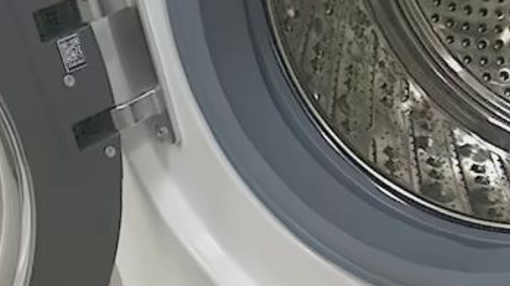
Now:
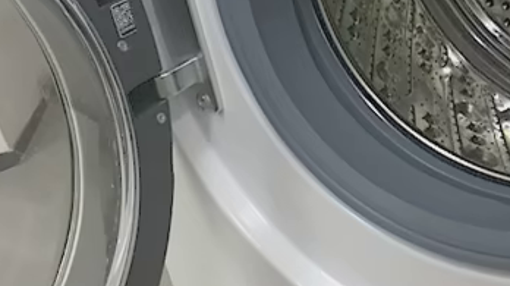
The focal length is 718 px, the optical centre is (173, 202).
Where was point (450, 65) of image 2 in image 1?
[411, 99]
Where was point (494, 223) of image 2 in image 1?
[443, 260]
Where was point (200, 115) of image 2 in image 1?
[158, 146]
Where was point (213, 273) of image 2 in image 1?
out of view
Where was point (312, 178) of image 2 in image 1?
[268, 211]
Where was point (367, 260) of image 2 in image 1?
out of view
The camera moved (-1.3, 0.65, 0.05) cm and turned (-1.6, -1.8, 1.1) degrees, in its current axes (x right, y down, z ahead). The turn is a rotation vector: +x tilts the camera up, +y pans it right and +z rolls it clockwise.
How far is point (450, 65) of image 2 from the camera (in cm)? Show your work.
Same point in image 1: (411, 99)
Lens distortion: small
With the camera's turn undone = (411, 99) rotated by (1.6, 1.8, -1.1) degrees = (435, 72)
Disparity in x = 435 − 450 = -15 px
Pixels from centre = 435 − 173 = 262 px
Depth = (focal length × move right − pixels from centre × move ahead) / disparity = (718 × (-1.3) − 262 × 0.05) / (-15) = (-933.4 − 13.1) / (-15) = -946.5 / (-15) = 63.1 cm
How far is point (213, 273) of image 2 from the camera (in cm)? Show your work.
Same point in image 1: out of view, so can't triangulate
Depth by eye ≈ 55.6 cm
